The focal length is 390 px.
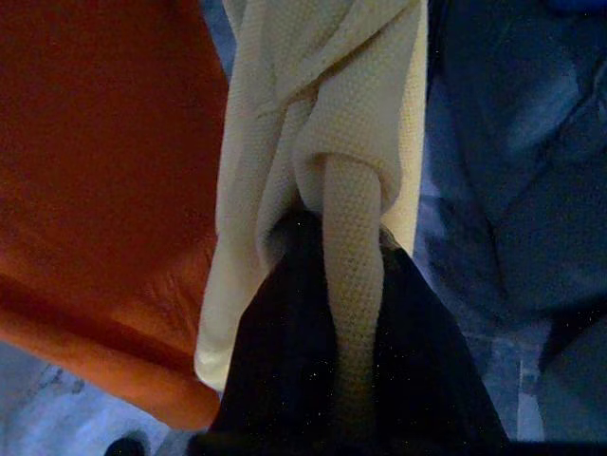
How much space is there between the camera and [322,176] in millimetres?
68

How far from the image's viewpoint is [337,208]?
0.204 ft

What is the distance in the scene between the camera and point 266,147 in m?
0.085

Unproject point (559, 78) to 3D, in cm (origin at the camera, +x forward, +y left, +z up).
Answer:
(44.6, -30.2, 16.8)

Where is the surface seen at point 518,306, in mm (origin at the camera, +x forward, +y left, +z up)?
(667, -380, -149)

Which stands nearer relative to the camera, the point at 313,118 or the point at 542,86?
the point at 313,118

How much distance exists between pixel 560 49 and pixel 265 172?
1.665ft

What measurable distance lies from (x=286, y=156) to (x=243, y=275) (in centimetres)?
4.1

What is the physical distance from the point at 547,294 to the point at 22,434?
86.4 cm

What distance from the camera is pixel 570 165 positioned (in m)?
0.492

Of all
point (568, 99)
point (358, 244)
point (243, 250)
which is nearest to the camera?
point (358, 244)

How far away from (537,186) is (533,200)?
0.024m

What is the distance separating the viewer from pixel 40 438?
0.615 m

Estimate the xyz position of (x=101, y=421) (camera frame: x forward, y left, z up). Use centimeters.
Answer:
(62.1, 33.0, -32.7)

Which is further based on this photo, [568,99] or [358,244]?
[568,99]

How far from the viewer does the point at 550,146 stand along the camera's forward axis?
509 mm

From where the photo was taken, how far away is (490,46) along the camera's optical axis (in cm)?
58.0

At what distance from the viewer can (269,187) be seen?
83 mm

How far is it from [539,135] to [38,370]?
0.881 m

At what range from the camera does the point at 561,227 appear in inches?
20.42

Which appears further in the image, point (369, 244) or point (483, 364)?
point (483, 364)

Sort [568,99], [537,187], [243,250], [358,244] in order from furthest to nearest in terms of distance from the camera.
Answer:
[537,187] > [568,99] > [243,250] > [358,244]

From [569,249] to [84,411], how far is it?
2.558 feet
